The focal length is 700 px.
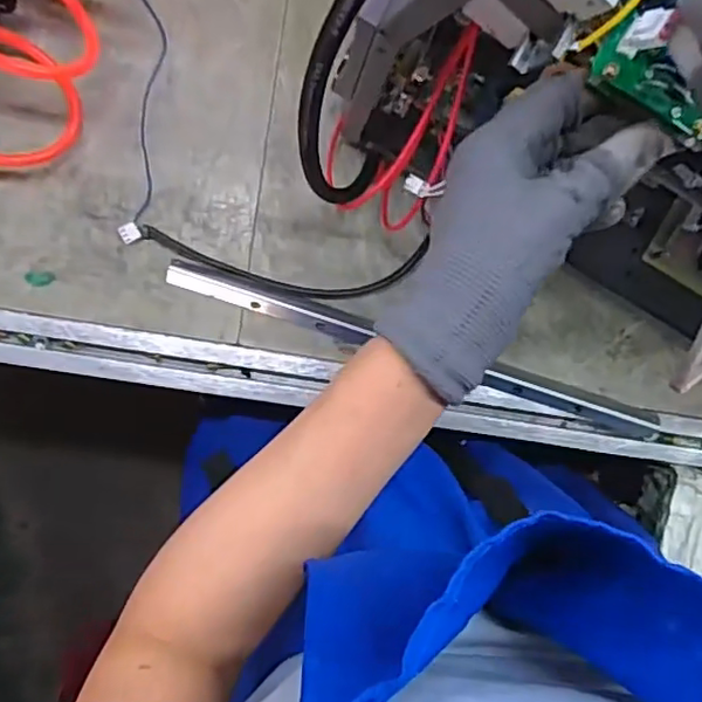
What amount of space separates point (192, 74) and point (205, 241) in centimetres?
12.1

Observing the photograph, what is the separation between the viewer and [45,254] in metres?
0.52

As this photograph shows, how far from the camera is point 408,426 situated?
0.32 meters

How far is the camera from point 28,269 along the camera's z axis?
521 millimetres

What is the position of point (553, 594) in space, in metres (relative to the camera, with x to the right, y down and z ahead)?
(0.084, 0.102, 0.288)

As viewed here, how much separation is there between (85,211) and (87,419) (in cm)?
81.6

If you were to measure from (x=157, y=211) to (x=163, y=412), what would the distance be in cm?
80.2

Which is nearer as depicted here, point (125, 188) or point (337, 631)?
point (337, 631)

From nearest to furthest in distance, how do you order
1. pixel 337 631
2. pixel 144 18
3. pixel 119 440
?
pixel 337 631
pixel 144 18
pixel 119 440

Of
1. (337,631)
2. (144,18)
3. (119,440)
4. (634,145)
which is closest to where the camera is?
(337,631)

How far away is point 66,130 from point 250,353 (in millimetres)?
212

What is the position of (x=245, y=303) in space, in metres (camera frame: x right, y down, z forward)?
(-0.083, -0.035, 0.541)

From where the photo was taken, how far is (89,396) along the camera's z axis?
124.8 cm

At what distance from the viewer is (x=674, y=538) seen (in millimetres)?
574

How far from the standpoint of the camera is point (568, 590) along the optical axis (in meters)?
0.28

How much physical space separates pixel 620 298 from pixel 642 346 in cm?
4.4

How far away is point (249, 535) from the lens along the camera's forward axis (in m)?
0.32

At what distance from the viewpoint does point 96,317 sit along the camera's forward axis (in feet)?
1.75

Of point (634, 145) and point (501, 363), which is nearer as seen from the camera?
point (634, 145)

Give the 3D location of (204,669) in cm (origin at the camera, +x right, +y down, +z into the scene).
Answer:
(-6.6, 14.4, 29.8)

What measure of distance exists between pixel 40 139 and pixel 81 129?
0.106ft

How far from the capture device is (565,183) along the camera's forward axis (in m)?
0.30

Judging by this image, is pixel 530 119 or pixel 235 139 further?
pixel 235 139
